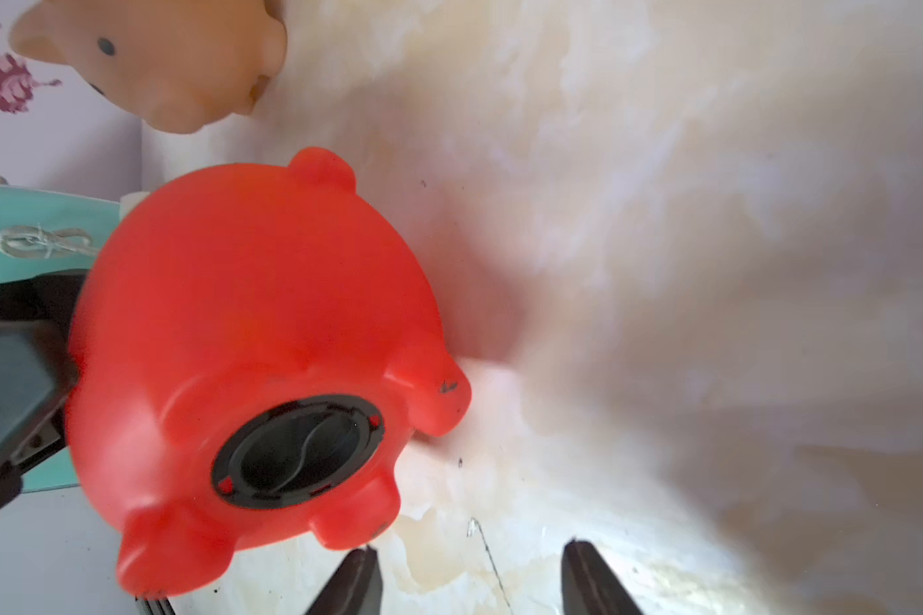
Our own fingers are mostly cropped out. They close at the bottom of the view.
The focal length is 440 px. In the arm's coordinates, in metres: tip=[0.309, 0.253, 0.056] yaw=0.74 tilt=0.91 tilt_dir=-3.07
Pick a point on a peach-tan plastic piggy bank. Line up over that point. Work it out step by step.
Peach-tan plastic piggy bank: pixel (150, 13)
Going straight down, the gripper lands at: (586, 516)
Gap right in the picture ≈ -0.180 m
Gap up in the picture ≈ 0.190 m
Picture right, in the arm's axes = (cos(yaw), sin(yaw)) = (cos(0.74), sin(0.74)) = (0.738, 0.674)
Picture up, in the arm's axes = (-sin(yaw), cos(yaw)) = (-0.674, 0.738)
Move = gap right · picture right + gap up · picture up = -0.180 · (0.738, 0.674) + 0.190 · (-0.674, 0.738) = (-0.261, 0.019) m
Goal = tip + move = (0.309, 0.253) + (-0.261, 0.019) = (0.048, 0.272) m
Distance to move = √((-0.261)² + 0.019²) = 0.262 m
Already lined up (within 0.02 m)? 0.262 ≥ 0.02, so no
